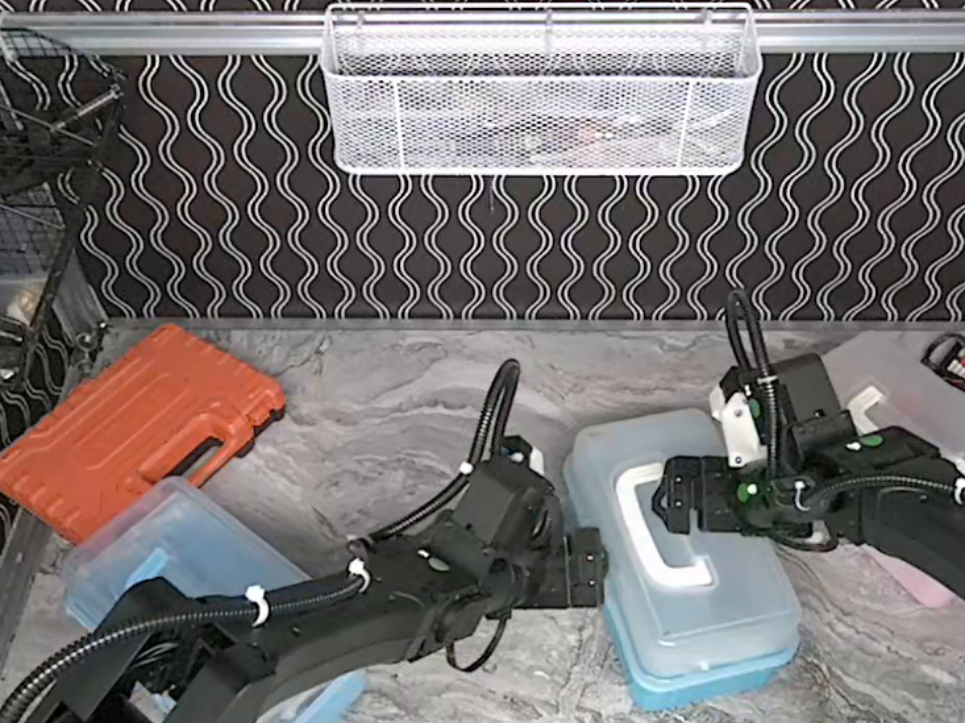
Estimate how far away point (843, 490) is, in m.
0.660
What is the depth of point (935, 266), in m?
1.203
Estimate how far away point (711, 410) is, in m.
0.881
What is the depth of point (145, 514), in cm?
92.3
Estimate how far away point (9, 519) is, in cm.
109.3
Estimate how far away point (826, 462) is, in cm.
67.9
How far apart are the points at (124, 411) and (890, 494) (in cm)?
79.9
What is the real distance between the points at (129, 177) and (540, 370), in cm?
52.0
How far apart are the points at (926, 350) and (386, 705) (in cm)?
76.6
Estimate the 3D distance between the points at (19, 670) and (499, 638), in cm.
48.2
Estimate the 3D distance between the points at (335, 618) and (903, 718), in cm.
59.8
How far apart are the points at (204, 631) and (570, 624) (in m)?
0.516
